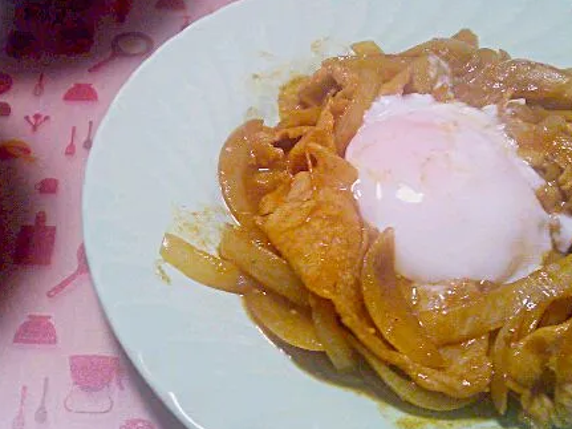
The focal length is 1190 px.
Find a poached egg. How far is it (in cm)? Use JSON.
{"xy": [451, 193], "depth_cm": 31.7}
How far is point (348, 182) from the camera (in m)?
0.321
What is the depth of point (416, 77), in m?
0.343
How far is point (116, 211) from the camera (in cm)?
31.0
